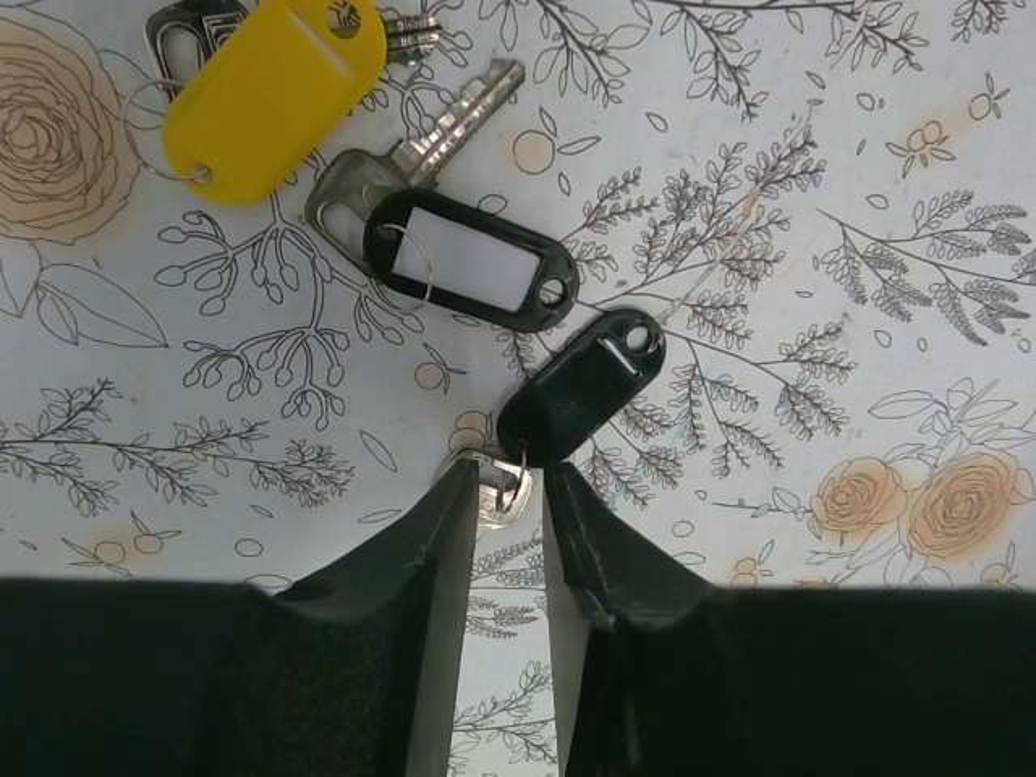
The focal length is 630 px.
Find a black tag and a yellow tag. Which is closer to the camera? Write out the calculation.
Black tag: at (606, 365), depth ≈ 15.2 cm
Yellow tag: at (282, 81), depth ≈ 11.4 cm
Compare the depths: 11.4 < 15.2
Closer: yellow tag
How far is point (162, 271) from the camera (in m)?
0.128
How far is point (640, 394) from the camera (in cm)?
16.0
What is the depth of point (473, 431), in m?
0.155
